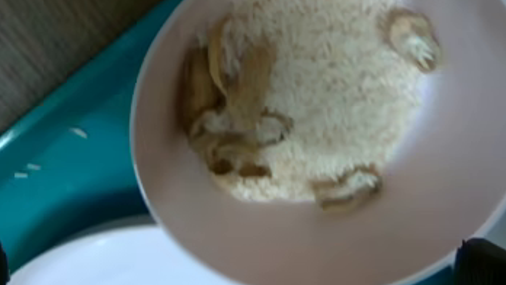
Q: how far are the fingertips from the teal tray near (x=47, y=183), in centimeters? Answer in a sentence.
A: The teal tray near (x=47, y=183) is 12 cm away.
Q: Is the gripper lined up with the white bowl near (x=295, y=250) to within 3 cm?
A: No
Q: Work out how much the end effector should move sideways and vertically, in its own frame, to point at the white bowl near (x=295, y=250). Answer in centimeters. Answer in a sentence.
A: Go 2 cm to the right and 6 cm down.
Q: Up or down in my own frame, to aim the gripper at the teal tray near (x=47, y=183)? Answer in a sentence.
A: For pointing at the teal tray near (x=47, y=183), the required vertical shift in the gripper frame is down.
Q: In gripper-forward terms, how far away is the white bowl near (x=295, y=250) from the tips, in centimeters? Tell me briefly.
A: Close to 6 cm.
